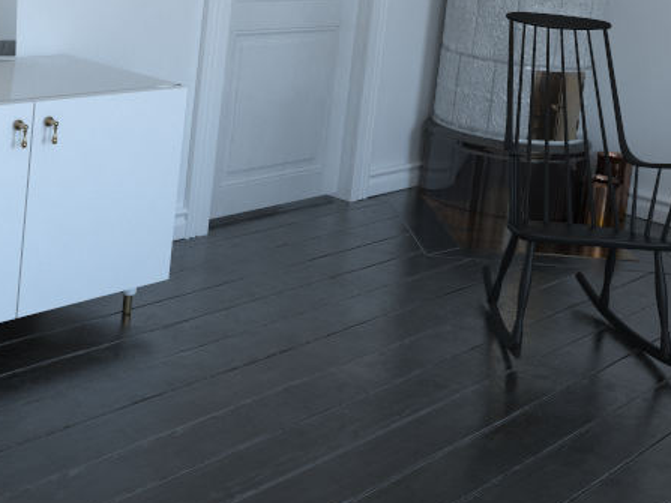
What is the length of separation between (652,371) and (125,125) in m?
1.81

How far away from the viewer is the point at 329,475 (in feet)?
10.9

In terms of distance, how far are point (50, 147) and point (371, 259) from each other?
1.73 metres

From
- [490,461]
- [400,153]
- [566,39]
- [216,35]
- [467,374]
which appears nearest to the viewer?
[490,461]

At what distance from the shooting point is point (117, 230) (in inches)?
155

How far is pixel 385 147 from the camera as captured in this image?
19.7 ft

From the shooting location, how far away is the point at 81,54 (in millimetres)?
4374

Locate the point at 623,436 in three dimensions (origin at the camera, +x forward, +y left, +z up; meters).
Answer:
(3.76, -0.78, -0.49)

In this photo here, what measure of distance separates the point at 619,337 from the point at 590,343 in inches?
5.7

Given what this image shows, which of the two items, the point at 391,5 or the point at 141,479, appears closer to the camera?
the point at 141,479

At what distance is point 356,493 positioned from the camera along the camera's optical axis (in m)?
3.25

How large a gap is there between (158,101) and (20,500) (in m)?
1.34

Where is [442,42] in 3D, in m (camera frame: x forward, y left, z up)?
(6.15, -0.50, 0.97)

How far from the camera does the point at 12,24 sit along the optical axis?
4.05m

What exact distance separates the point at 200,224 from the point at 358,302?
2.69 ft

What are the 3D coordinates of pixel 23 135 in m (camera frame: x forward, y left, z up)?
(3.54, 0.84, 0.31)

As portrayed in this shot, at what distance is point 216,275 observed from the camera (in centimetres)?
466

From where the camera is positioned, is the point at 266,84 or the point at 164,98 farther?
the point at 266,84

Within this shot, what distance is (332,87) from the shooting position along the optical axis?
18.5ft

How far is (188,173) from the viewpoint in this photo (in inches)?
195

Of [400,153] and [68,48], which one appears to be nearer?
[68,48]

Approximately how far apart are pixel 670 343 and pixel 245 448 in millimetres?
1546

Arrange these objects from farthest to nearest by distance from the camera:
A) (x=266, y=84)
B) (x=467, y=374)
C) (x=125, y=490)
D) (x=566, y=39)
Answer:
(x=566, y=39), (x=266, y=84), (x=467, y=374), (x=125, y=490)
